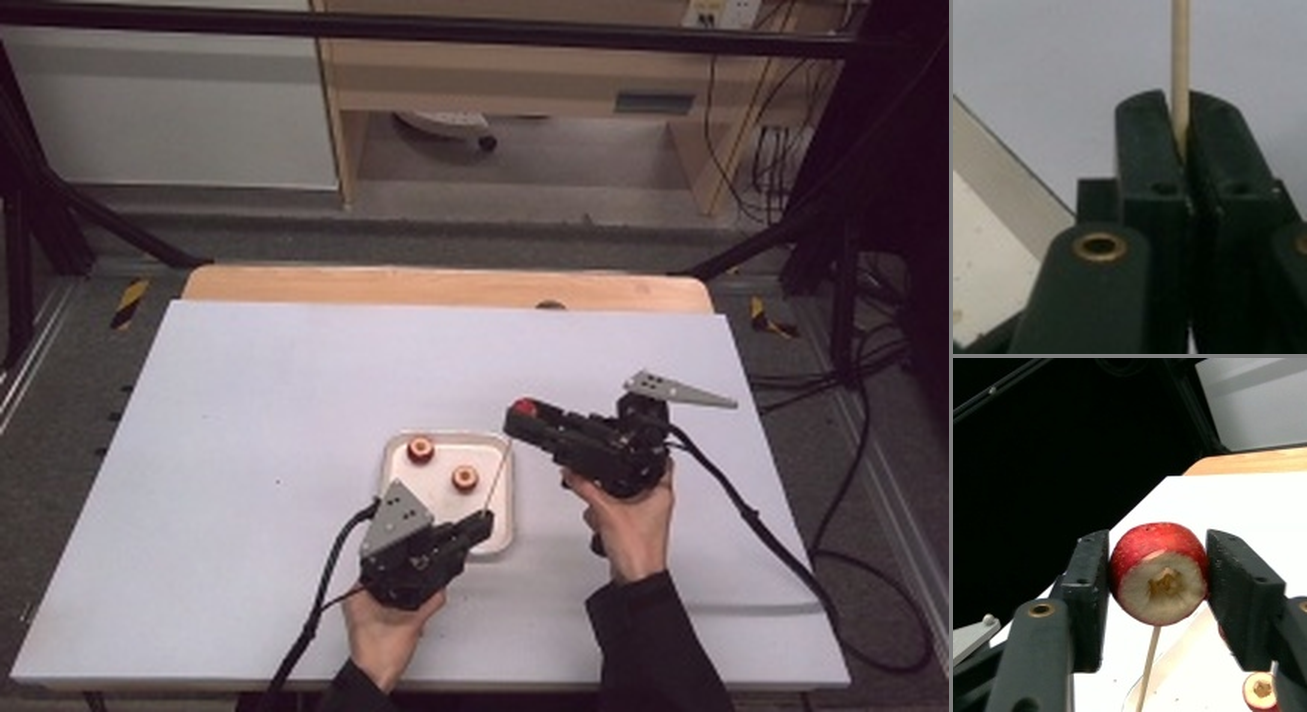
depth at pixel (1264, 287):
7.7 centimetres
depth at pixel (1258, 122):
27.6 centimetres
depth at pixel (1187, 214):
8.2 centimetres
